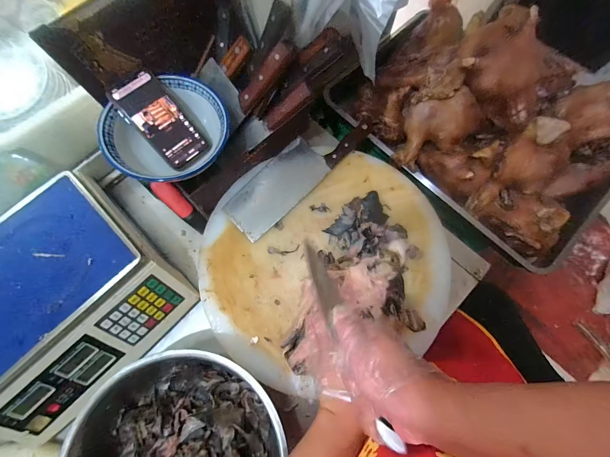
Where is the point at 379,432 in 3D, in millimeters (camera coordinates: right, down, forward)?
(69, 188, 258)

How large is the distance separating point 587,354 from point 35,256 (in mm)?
1782

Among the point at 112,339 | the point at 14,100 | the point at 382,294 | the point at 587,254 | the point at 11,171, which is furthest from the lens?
the point at 587,254

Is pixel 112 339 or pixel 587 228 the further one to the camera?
pixel 587 228

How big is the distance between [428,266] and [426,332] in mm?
113

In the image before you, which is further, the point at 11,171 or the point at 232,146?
the point at 11,171

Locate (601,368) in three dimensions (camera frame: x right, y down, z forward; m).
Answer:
(1.180, 0.560, 1.113)

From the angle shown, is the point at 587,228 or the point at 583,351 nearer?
the point at 583,351

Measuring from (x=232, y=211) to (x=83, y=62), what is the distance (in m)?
0.299

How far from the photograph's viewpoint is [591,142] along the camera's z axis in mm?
478

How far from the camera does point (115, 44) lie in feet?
1.317

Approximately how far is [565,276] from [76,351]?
5.599 ft

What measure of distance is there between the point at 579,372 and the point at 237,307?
1.459 meters

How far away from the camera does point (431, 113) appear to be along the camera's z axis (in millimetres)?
523

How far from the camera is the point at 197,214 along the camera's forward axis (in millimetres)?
535

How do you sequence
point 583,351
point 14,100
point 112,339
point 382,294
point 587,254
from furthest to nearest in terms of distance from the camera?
point 587,254, point 583,351, point 14,100, point 112,339, point 382,294

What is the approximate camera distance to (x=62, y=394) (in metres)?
0.443

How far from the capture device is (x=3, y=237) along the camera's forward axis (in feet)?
1.475

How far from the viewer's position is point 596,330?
3.854ft

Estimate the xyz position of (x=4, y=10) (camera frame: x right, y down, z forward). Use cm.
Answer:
(-67.9, -49.2, 63.1)

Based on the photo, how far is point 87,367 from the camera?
44.6cm

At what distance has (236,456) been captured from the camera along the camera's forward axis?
0.411 m

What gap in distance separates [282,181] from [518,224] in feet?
1.449
